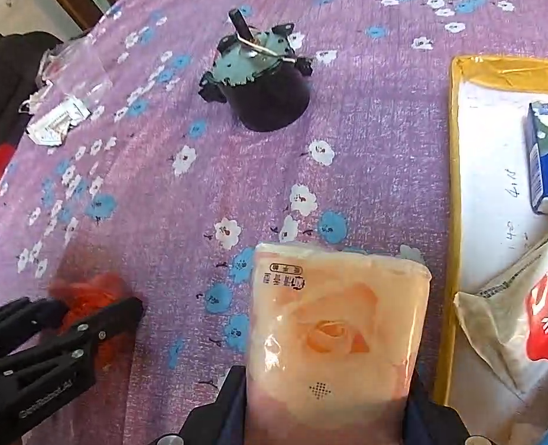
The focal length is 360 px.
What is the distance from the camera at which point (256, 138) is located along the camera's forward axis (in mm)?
267

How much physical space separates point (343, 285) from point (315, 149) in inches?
6.19

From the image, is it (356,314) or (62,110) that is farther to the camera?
(62,110)

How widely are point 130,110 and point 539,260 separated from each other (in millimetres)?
385

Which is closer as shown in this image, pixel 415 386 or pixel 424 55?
pixel 415 386

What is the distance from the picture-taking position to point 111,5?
132.5cm

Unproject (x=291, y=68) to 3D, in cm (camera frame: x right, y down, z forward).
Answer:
(0.9, -10.4, 23.0)

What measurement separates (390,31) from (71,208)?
0.341 meters

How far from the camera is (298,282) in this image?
10.2 cm

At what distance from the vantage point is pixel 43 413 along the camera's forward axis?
0.127 metres

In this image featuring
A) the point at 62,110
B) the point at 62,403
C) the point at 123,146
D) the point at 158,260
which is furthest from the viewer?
the point at 62,110

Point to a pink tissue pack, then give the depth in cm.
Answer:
(334, 361), 9.3 cm

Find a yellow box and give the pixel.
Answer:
(453, 166)

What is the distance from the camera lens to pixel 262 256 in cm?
10.8

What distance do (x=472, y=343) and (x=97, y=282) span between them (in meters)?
0.236

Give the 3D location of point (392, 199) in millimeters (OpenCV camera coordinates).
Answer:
(68, -15, 204)

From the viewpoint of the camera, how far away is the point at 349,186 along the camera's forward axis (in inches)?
8.60

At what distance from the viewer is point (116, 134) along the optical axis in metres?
0.350

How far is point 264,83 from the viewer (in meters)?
0.228
